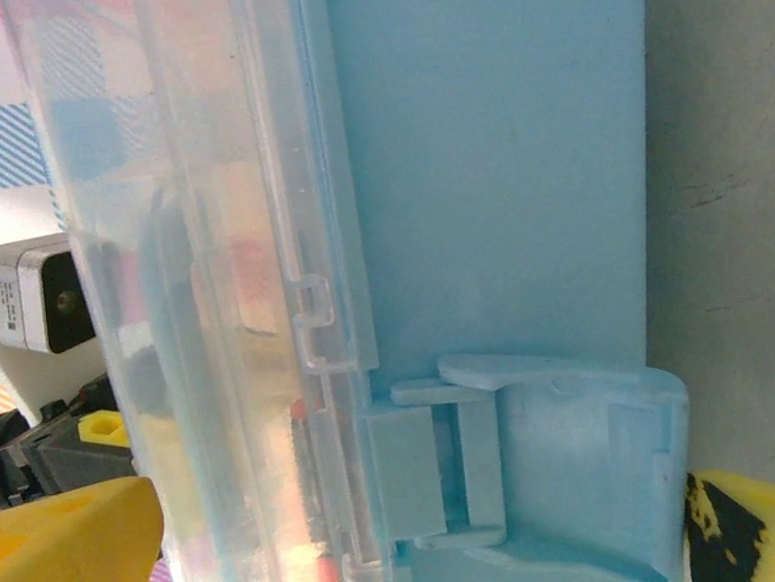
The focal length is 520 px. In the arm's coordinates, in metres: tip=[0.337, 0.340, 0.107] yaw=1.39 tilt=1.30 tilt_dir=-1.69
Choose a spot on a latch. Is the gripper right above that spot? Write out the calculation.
Latch: pixel (439, 451)
Going straight down, the gripper lands at: (414, 502)
Offset right in the image ≈ -0.002 m
Offset up in the image ≈ 0.010 m
Image right, in the arm's axes = (cos(yaw), sin(yaw)) = (cos(1.39), sin(1.39)) = (0.180, 0.984)
Image up, in the arm's axes = (-sin(yaw), cos(yaw)) = (-0.984, 0.180)
Move = offset right × image right + offset up × image up = -0.002 × (0.180, 0.984) + 0.010 × (-0.984, 0.180) = (-0.010, 0.000) m
New position = tip + move = (0.337, 0.340) + (-0.010, 0.000) = (0.327, 0.340) m
Distance to move = √((-0.010)² + 0.000²) = 0.010 m
Lined up (within 0.02 m)? 0.010 < 0.02, so yes
